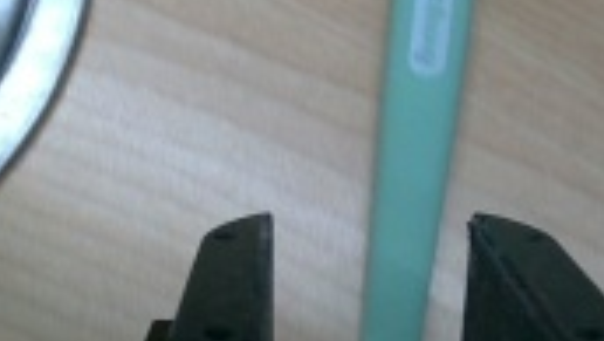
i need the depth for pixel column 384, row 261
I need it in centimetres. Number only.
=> 13.9
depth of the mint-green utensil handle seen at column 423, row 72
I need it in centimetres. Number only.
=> 14.6
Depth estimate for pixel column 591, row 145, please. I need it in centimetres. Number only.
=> 14.6
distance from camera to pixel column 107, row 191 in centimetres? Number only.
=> 14.5
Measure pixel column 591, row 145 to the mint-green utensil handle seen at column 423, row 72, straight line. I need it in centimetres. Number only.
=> 3.5
